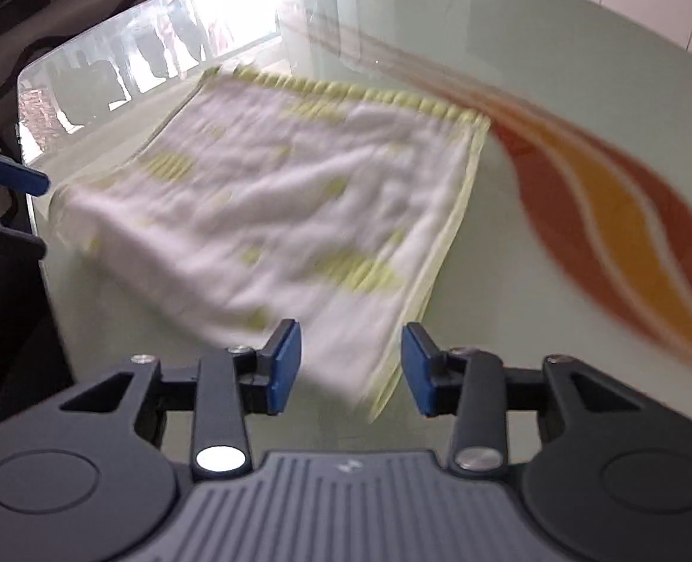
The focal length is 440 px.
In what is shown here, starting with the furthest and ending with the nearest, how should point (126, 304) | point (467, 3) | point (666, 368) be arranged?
point (467, 3), point (126, 304), point (666, 368)

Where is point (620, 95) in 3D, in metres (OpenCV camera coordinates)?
(0.265, -0.171, 0.334)

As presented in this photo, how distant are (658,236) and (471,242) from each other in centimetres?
14.2

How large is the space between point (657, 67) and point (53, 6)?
1.212 meters

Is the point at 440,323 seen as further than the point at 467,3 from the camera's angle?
No

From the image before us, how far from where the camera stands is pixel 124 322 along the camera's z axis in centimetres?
24.9

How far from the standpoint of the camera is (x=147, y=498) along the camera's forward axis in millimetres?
55

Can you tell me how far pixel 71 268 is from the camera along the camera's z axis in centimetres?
27.2

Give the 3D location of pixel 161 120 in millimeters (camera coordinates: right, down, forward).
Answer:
(-174, -145, 365)

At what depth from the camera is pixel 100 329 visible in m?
0.246

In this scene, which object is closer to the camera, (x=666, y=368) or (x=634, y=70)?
(x=666, y=368)

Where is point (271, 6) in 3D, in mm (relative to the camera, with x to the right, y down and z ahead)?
(-100, -353, 483)

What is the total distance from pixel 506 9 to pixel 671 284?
1.295 feet

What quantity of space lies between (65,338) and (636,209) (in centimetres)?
40.2

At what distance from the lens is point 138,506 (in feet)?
0.176

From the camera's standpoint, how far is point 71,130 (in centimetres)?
38.0

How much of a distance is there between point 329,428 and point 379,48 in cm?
36.1

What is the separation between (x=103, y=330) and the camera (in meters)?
0.246

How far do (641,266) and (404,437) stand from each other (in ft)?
0.618

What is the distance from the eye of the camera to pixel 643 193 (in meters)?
0.272

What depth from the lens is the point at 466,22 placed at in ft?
1.376

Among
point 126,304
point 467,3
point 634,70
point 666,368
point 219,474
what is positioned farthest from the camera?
point 467,3
